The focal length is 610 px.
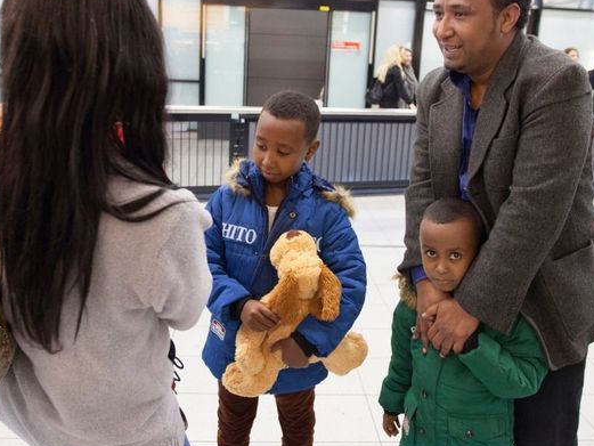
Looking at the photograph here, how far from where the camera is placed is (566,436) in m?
1.53

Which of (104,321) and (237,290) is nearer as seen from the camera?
(104,321)

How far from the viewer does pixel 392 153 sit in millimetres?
6161

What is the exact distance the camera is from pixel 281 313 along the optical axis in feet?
4.97

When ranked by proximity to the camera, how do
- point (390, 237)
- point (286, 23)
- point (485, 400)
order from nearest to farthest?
point (485, 400) < point (390, 237) < point (286, 23)

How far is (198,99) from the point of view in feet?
30.8

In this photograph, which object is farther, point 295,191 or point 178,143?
point 178,143

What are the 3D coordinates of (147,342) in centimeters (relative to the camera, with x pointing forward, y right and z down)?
(110, -27, 22)

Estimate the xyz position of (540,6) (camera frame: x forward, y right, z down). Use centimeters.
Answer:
(948, 383, -340)

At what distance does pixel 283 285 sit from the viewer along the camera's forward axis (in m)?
1.47

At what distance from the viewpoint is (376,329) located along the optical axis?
3.47 metres

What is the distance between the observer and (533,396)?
1.52 metres

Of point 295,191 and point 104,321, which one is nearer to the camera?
point 104,321

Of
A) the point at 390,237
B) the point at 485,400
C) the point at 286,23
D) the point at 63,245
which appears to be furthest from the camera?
the point at 286,23

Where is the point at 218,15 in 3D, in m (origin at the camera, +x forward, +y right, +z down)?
(9.11, -1.18, -3.13)

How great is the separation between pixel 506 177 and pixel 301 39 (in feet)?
27.5

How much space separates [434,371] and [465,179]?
479mm

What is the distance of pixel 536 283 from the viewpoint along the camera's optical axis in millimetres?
1378

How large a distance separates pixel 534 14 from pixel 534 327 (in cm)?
920

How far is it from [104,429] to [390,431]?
0.90 meters

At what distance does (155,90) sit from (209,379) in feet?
6.88

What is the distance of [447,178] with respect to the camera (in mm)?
1462

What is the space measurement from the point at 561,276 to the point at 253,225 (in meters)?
0.77
